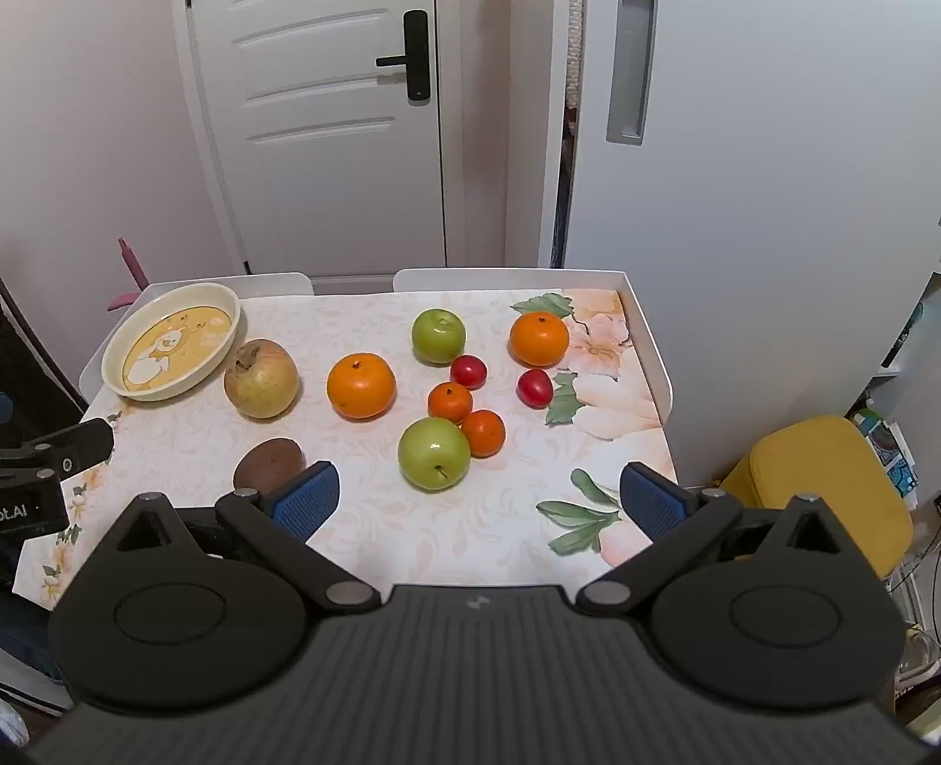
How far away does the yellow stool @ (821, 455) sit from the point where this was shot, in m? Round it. Its depth is about 0.68 m.
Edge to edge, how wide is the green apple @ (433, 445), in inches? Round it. Somewhere near 2 in.
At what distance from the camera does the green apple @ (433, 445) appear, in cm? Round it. 31 cm from the camera.
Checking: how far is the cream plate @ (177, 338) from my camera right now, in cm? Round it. About 46 cm from the camera.
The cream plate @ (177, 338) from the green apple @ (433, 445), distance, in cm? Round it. Just about 39 cm.
